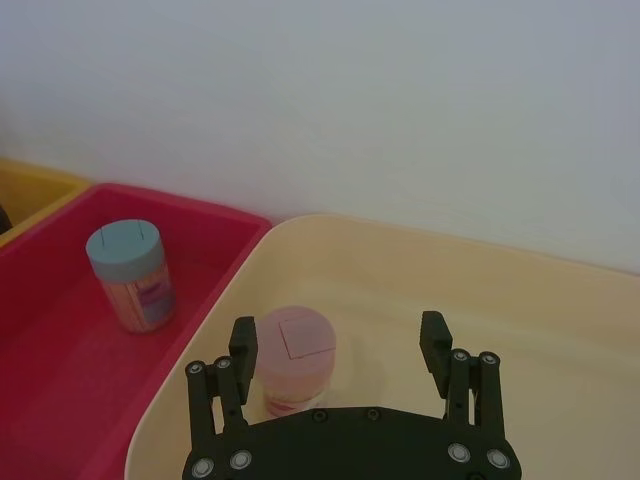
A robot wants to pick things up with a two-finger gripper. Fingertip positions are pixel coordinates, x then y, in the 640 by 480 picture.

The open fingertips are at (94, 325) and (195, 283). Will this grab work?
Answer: No

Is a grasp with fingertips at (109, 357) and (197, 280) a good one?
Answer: No

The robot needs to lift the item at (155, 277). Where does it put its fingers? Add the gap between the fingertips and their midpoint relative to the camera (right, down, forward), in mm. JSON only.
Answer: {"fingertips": [[84, 288], [180, 254]], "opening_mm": 71, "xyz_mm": [-143, 24, 298]}

